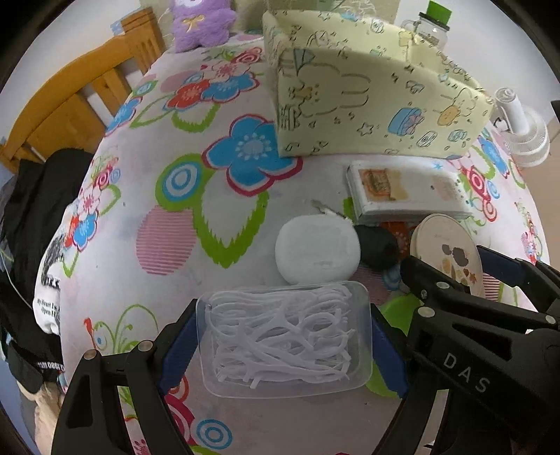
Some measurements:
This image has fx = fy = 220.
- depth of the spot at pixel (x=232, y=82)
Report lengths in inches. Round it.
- 8 inches, roughly.
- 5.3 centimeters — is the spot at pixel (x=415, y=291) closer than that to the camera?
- No
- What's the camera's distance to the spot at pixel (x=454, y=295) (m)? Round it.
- 0.07 meters or so.
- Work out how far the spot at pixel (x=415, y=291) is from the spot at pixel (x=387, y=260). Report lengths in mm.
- Looks like 38 millimeters.
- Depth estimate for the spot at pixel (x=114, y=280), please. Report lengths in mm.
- I'd say 135 millimeters.
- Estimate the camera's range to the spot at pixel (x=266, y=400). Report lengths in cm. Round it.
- About 11 centimeters from the camera.
